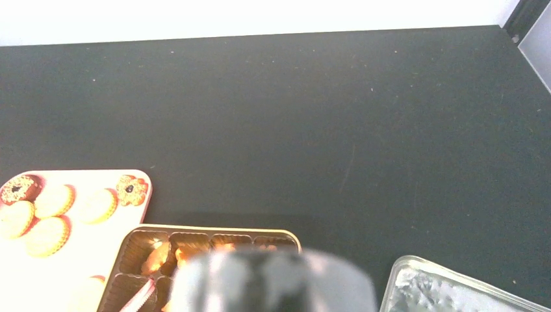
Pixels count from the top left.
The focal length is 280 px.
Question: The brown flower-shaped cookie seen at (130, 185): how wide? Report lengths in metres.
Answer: 0.041 metres or so.

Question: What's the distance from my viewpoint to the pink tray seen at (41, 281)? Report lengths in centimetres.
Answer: About 31.5 centimetres from the camera.

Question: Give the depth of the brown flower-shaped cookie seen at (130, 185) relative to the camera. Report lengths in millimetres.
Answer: 366 millimetres or so.

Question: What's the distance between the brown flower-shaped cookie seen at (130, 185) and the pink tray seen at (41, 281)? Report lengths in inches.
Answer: It comes to 5.4 inches.

